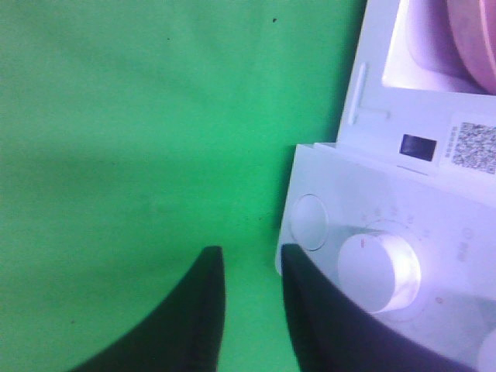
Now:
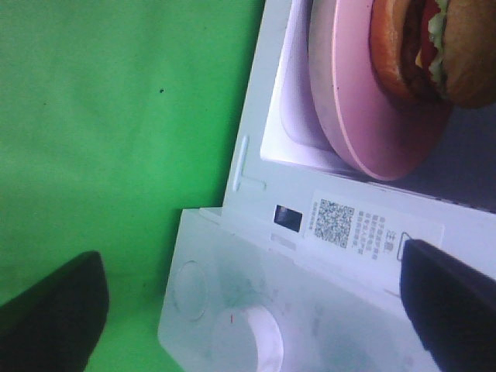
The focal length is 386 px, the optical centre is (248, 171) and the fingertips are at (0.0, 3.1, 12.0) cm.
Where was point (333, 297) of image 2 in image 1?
[488, 219]
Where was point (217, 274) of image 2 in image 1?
[339, 205]
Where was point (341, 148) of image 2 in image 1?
[481, 67]
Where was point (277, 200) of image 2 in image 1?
[403, 129]
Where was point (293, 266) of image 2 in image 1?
[434, 191]
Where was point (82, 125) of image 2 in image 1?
[202, 59]
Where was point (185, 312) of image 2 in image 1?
[304, 243]
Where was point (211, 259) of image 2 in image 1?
[332, 190]
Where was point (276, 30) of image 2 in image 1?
out of view
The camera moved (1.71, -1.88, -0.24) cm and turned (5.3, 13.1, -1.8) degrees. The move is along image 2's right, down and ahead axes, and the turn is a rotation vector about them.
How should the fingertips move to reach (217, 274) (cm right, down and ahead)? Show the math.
In image 1: (339, 205)
Lens distortion: small
Without the rotation = (339, 205) rotated by (-5.3, -13.1, 1.8) degrees = (248, 242)
Parallax in y = 242 − 274 = -32 px
Pixels from centre = 242 − 171 = 71 px
Depth = (focal length × move down − pixels from centre × move ahead) / parallax = (386 × (-1.88) − 71 × (-0.24)) / (-32) = (-725.68 − (-17.04)) / (-32) = -708.64 / (-32) = 22.1 cm
Right of the camera = (x − centre x) × depth / focal length = (217 − 248) × 22.1 / 386 = -1.8 cm
Down from the camera = (y − centre y) × depth / focal length = (274 − 171) × 22.1 / 386 = 5.9 cm
From the fingertips = (right, down, depth) − fingertips = (-1.8, 5.9, 22.1) − (0.0, 3.1, 12.0) = (-1.8, 2.8, 10.1) cm
Between the fingers? no
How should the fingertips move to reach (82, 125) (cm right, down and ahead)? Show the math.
In image 1: (202, 59)
Lens distortion: small
Without the rotation = (202, 59) rotated by (-5.3, -13.1, 1.8) degrees = (114, 89)
Parallax in y = 89 − 125 = -36 px
Pixels from centre = 89 − 171 = -82 px
Depth = (focal length × move down − pixels from centre × move ahead) / parallax = (386 × (-1.88) − (-82) × (-0.24)) / (-36) = (-725.68 − 19.68) / (-36) = -745.36 / (-36) = 20.7 cm
Right of the camera = (x − centre x) × depth / focal length = (82 − 248) × 20.7 / 386 = -8.9 cm
Down from the camera = (y − centre y) × depth / focal length = (125 − 171) × 20.7 / 386 = -2.5 cm
From the fingertips = (right, down, depth) − fingertips = (-8.9, -2.5, 20.7) − (0.0, 3.1, 12.0) = (-8.9, -5.6, 8.7) cm
Between the fingers? no
